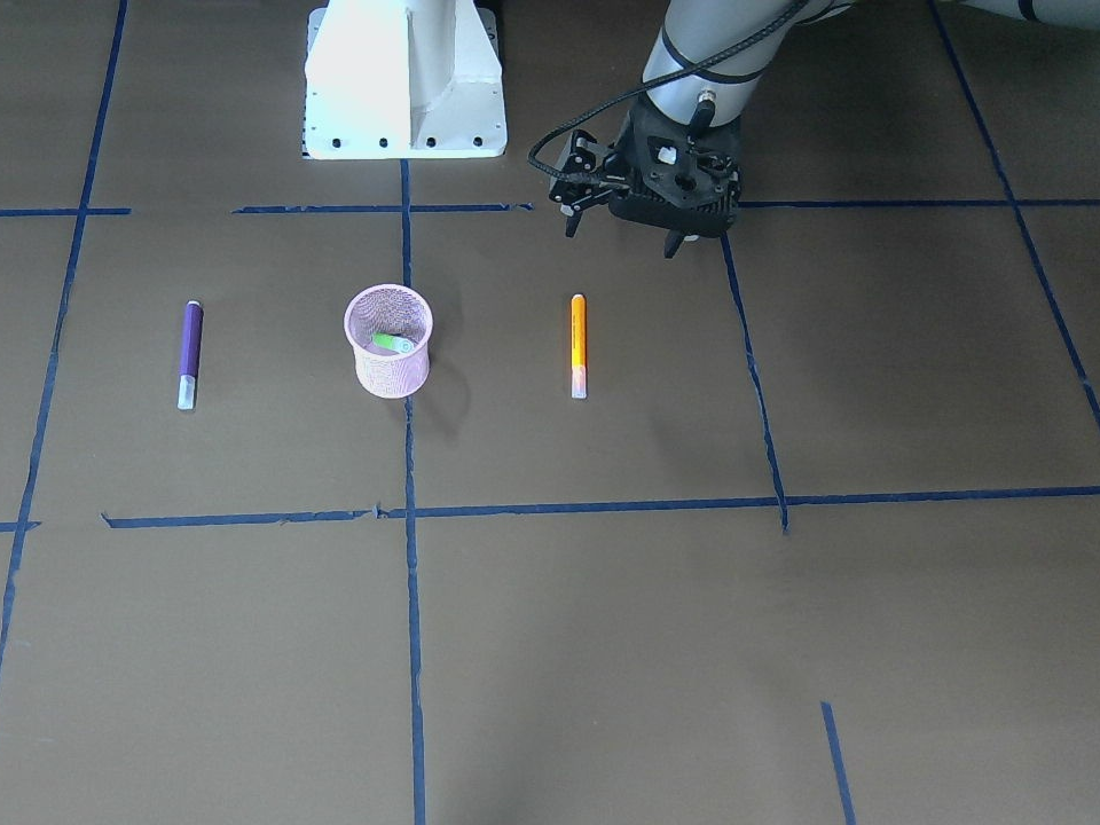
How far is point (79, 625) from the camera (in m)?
0.776
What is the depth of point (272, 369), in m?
0.893
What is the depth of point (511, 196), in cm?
101.5
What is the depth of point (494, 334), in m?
0.927
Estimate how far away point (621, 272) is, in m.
0.970
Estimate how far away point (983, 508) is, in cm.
86.4
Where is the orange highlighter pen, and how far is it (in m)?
(578, 307), 0.936 m
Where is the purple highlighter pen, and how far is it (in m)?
(191, 347), 0.893 m
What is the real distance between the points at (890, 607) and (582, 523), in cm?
32.6
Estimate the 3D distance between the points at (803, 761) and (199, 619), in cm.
59.5
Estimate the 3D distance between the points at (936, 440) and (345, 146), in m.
0.791
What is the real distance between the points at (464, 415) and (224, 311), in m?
0.308
